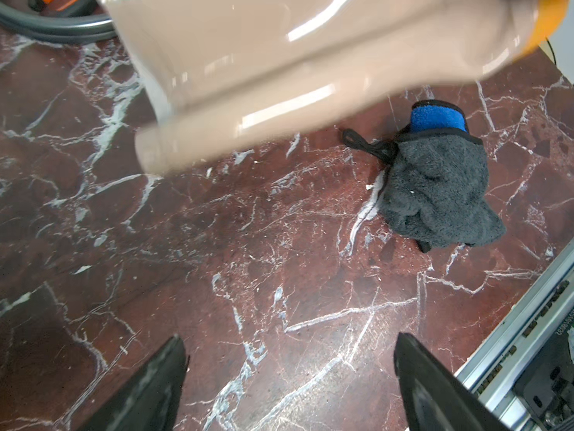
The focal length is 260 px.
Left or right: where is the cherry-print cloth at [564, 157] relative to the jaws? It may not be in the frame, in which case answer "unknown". unknown
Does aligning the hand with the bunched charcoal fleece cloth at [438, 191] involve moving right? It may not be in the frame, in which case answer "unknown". yes
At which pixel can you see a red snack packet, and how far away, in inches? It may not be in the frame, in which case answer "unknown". unknown
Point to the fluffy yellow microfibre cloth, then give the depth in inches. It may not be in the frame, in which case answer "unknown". unknown
